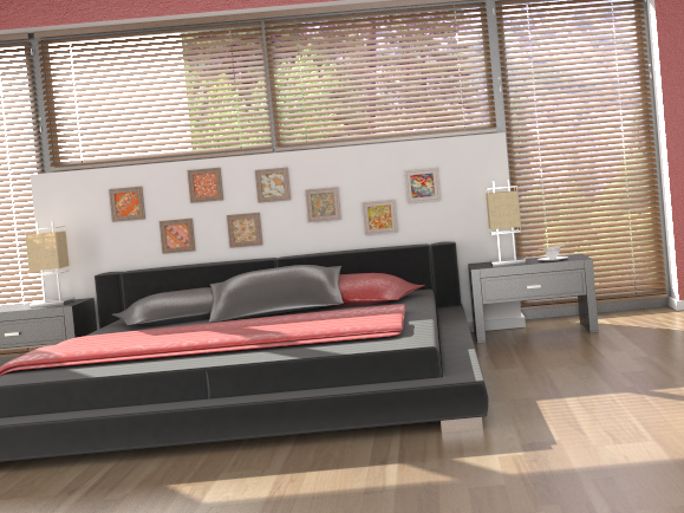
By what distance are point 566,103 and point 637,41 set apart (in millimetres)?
596

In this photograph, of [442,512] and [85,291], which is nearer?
[442,512]

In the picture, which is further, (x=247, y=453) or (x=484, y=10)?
(x=484, y=10)

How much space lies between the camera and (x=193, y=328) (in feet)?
17.2

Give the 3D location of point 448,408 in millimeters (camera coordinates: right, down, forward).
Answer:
(406, 577, 3993)

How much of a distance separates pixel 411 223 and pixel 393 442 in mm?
2612

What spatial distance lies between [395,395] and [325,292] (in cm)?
173

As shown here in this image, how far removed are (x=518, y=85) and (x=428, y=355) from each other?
2924mm

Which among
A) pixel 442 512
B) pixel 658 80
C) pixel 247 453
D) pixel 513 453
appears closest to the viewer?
pixel 442 512

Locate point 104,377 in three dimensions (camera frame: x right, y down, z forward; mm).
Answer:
(-926, 473, 4254)

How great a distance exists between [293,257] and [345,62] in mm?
1309

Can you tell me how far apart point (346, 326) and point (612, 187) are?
2696 millimetres

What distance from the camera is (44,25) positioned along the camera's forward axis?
6.58 meters

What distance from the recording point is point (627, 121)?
658cm

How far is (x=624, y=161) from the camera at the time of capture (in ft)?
21.5

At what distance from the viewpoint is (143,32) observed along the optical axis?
6727 millimetres

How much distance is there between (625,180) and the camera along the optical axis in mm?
6543

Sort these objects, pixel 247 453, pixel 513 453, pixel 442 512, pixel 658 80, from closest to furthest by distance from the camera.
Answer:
pixel 442 512 < pixel 513 453 < pixel 247 453 < pixel 658 80

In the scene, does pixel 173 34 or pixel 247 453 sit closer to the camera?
pixel 247 453

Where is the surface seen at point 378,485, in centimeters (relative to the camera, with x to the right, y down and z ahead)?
(12, 74, 344)

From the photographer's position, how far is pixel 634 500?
2.99m

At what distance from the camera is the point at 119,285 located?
6.38 metres

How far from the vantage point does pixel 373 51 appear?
6.62m
